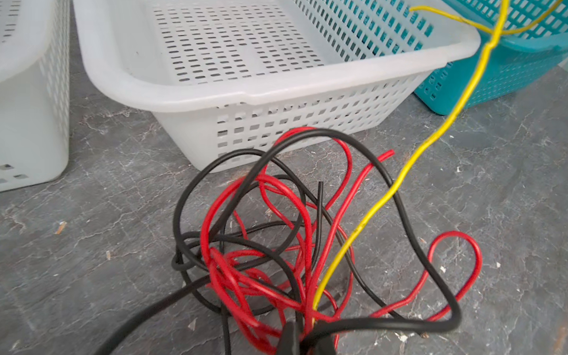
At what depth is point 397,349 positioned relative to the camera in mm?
166

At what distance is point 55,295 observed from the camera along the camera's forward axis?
165mm

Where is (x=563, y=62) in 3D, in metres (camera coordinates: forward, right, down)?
(0.477, 0.531, -0.204)

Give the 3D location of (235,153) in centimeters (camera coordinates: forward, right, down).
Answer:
(17.1, -3.0, -1.4)

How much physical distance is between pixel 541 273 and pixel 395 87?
19.3cm

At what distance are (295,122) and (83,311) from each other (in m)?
0.17

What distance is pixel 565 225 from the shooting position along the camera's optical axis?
0.794ft

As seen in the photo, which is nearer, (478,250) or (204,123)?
(204,123)

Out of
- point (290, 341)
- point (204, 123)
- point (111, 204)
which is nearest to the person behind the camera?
point (290, 341)

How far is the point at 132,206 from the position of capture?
0.20 metres

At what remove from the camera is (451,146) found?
0.29m

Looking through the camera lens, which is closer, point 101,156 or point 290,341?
point 290,341

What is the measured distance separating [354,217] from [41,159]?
0.22 metres

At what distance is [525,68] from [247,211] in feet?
1.08

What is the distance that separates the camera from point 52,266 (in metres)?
0.17

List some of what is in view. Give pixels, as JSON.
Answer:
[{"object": "cables", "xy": [265, 253]}]

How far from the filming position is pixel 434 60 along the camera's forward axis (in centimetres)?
16.9

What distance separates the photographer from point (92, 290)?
0.552 ft
